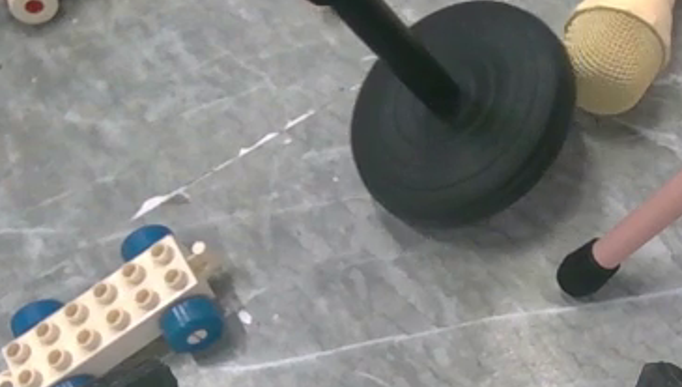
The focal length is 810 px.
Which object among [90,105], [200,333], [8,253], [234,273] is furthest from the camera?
[90,105]

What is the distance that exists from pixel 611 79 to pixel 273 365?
0.657 feet

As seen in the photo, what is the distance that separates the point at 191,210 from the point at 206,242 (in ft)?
0.071

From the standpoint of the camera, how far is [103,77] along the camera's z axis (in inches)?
19.36

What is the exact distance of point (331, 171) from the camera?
0.417 m

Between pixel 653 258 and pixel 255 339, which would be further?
pixel 255 339

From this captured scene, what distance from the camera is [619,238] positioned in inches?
12.31

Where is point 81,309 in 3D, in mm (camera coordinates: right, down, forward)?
(-118, 54, 383)

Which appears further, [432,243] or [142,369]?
[432,243]

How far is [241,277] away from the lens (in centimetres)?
40.4

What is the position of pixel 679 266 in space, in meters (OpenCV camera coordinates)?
(0.149, 0.032, 0.342)

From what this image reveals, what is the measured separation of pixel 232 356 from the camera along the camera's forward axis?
385mm

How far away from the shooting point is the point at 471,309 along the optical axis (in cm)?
36.1

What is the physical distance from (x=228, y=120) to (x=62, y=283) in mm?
121

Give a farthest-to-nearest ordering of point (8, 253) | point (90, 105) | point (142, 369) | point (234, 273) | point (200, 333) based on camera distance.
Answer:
point (90, 105) → point (8, 253) → point (234, 273) → point (200, 333) → point (142, 369)

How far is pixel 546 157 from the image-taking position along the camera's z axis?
340 mm

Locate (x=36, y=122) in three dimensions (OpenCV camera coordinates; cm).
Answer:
(-17.2, -3.9, 49.0)

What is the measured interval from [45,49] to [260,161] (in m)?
0.171

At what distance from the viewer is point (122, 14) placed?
51.2 cm

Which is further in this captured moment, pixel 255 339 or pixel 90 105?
pixel 90 105

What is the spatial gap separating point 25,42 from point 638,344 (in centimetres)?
40.0

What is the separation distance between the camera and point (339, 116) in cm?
43.2

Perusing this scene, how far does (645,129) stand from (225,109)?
0.724 feet
